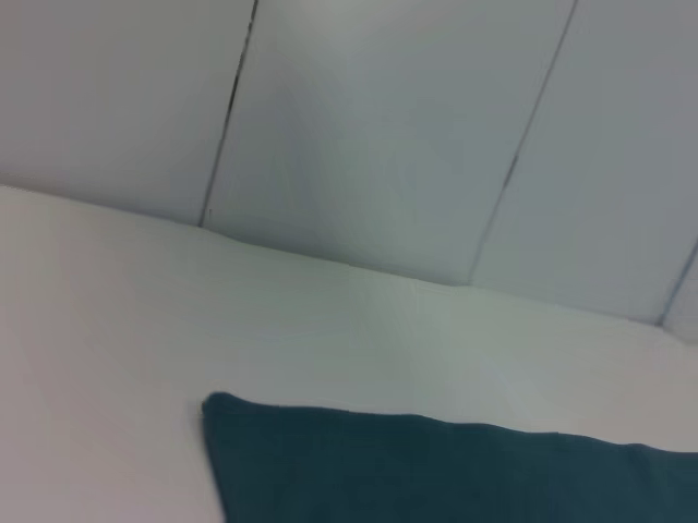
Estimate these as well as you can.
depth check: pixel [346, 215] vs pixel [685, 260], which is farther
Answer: Pixel [685, 260].
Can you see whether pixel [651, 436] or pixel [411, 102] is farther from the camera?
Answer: Pixel [411, 102].
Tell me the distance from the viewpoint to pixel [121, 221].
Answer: 0.778m.
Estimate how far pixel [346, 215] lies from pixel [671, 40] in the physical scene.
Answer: 0.514m.
